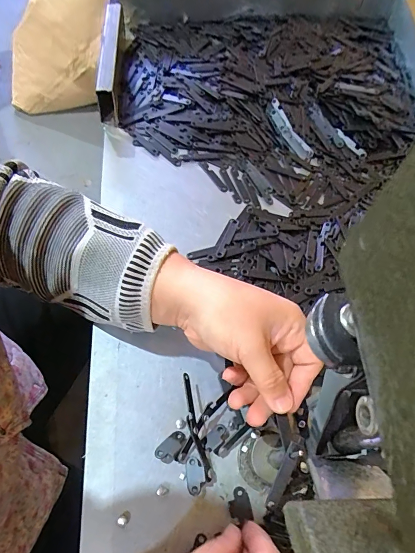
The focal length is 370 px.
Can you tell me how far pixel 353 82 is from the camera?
52.2cm

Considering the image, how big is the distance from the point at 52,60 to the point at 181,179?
1.41 meters

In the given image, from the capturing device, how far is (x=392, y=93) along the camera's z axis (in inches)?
20.17

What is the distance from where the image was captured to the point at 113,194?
42.9 centimetres

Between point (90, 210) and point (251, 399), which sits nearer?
point (251, 399)

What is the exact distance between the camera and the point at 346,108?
19.76 inches

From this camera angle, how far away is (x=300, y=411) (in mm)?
309

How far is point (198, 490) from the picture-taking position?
267 millimetres

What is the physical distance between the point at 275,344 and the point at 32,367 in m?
0.30

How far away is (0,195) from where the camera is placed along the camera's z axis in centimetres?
30.8

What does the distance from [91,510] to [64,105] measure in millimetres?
1662

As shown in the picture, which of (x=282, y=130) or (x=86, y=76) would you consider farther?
(x=86, y=76)

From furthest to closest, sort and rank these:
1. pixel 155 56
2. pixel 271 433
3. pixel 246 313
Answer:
1. pixel 155 56
2. pixel 271 433
3. pixel 246 313

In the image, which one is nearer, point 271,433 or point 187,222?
point 271,433

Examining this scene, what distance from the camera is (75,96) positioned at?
157.3cm

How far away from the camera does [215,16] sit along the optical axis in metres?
0.58

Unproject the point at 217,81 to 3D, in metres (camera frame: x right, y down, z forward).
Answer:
(0.009, -0.238, 0.519)

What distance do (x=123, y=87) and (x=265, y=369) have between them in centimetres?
42.5

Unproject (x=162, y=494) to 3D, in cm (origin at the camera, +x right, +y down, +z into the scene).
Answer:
(-3.5, 17.2, 26.5)

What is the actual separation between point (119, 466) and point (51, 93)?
5.465 feet

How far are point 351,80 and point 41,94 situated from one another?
1440mm

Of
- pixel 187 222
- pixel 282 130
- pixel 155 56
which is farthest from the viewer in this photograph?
pixel 155 56

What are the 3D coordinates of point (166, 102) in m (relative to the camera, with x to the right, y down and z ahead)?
(-0.054, -0.208, 0.500)
